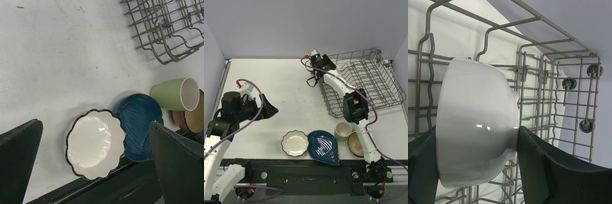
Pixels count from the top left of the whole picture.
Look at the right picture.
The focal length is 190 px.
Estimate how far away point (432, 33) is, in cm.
20.1
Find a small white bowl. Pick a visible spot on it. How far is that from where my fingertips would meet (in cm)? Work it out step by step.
Where the fingertips would meet: pixel (479, 127), depth: about 14.9 cm
Small white bowl: pixel (476, 122), depth: about 11.5 cm
Forward = object depth - fingertip depth = 11.5 - 14.9 = -3.4 cm
Right of the fingertips: about -0.1 cm
Down from the fingertips: about -0.7 cm
Straight-line distance = sqrt(forward^2 + right^2 + down^2) = sqrt((-3.4)^2 + (-0.1)^2 + (-0.7)^2) = 3.5 cm
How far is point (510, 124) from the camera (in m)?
0.125
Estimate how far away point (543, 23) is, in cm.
29.4
